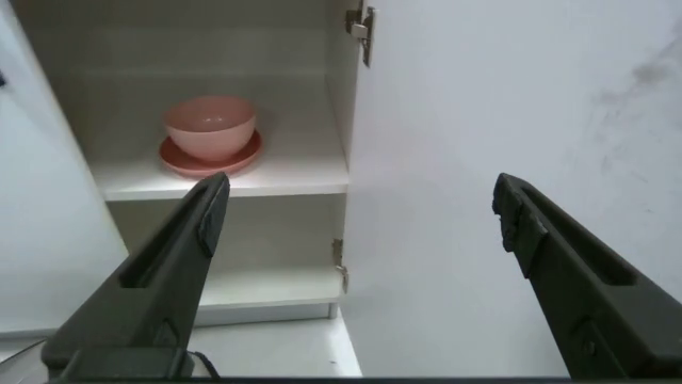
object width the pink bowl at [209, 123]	12.3 cm
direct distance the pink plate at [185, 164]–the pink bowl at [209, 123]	10.2 cm
